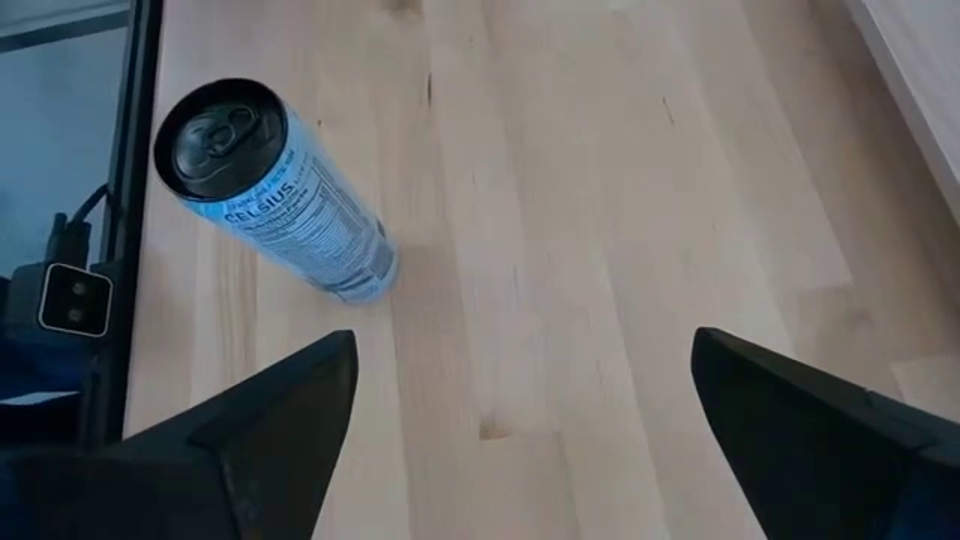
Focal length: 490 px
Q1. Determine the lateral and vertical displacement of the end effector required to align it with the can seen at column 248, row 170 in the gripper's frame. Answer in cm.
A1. Move 9.6 centimetres left and 2.8 centimetres up.

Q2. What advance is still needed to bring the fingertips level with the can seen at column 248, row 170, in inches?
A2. Still 3.4 inches.

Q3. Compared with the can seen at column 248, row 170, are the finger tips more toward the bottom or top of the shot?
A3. The finger tips are closer to the bottom edge than the can seen at column 248, row 170.

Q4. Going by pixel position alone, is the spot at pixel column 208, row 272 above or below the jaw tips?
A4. The spot at pixel column 208, row 272 appears above the jaw tips in the image.

